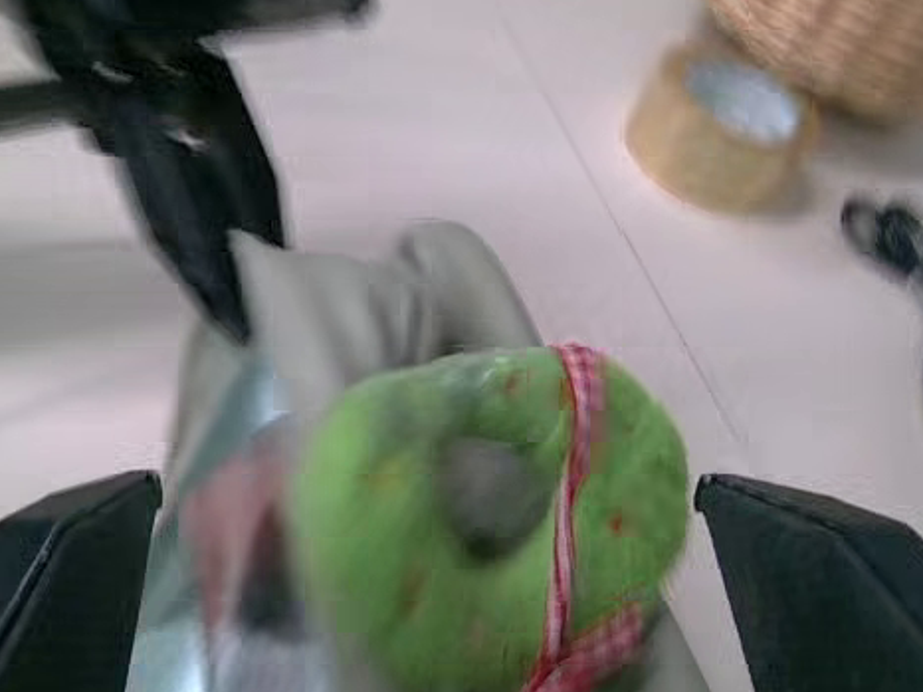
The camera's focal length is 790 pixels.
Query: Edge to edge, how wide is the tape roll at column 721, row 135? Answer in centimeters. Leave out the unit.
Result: 10
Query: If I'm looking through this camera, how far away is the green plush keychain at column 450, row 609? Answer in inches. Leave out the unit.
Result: 5
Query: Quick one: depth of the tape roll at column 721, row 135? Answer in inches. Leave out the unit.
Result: 17
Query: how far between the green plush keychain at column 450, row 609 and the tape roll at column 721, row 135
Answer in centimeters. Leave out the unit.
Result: 41
